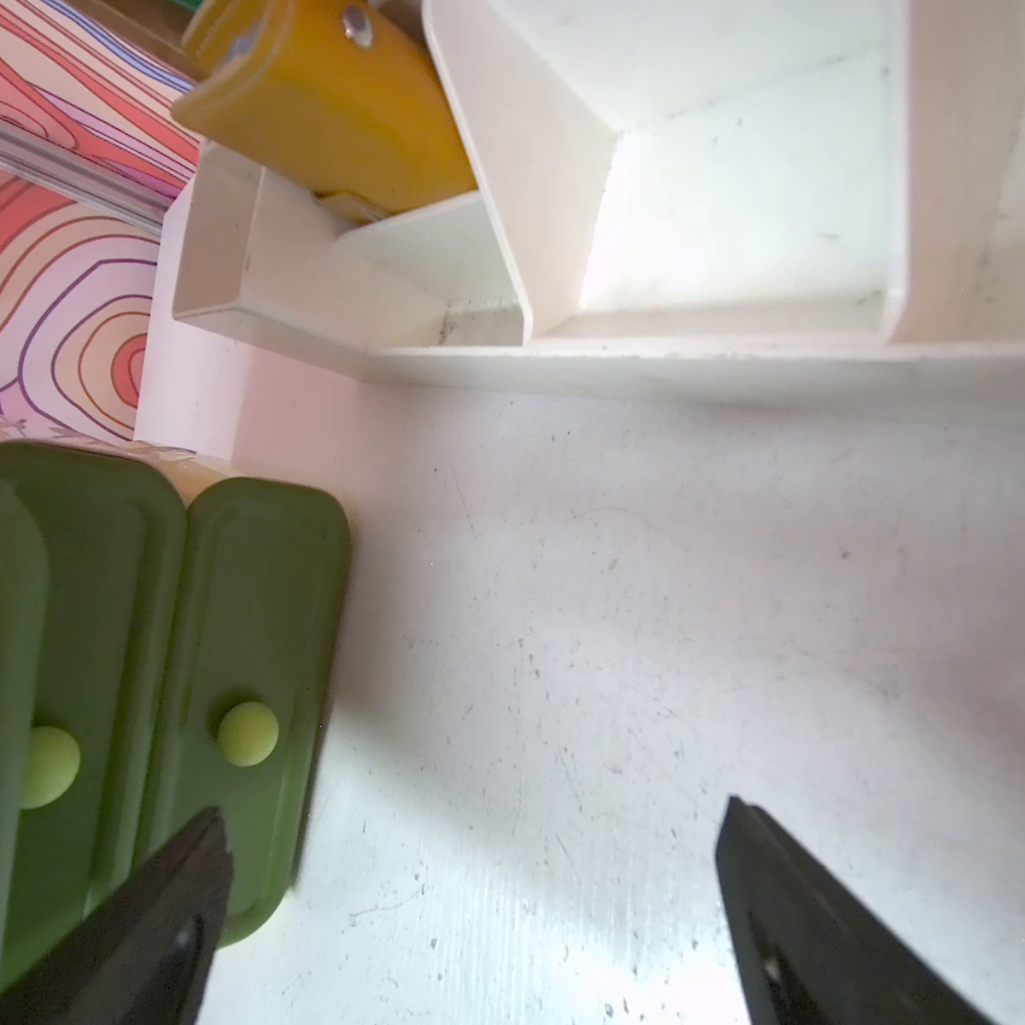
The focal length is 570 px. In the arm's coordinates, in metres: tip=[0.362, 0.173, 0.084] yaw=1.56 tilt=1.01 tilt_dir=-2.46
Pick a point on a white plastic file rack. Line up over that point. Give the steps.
White plastic file rack: at (711, 223)
Where the gripper would land: (700, 781)
Error right in the picture ~ 0.030 m
Error up in the picture ~ 0.119 m
Picture right, in the arm's axes = (cos(yaw), sin(yaw)) = (cos(1.56), sin(1.56)) = (0.011, 1.000)
Picture up, in the arm's axes = (-sin(yaw), cos(yaw)) = (-1.000, 0.011)
Move = error right * picture right + error up * picture up = 0.030 * (0.011, 1.000) + 0.119 * (-1.000, 0.011) = (-0.119, 0.031) m
Goal = tip + move = (0.362, 0.173) + (-0.119, 0.031) = (0.243, 0.204) m
Distance to move = sqrt((-0.119)**2 + 0.031**2) = 0.123 m
Lined up before the move (within 0.02 m)? 0.123 >= 0.02, so no
